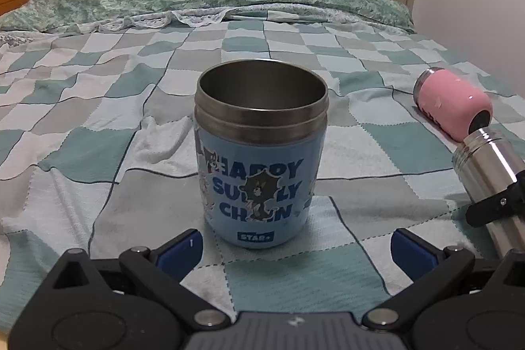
To grasp the blue cartoon cup, the gripper must open about 7.4 centimeters.
The camera is separated from the blue cartoon cup by 15.4 centimeters.
Measured end to end, the blue cartoon cup is approximately 13.0 centimeters.
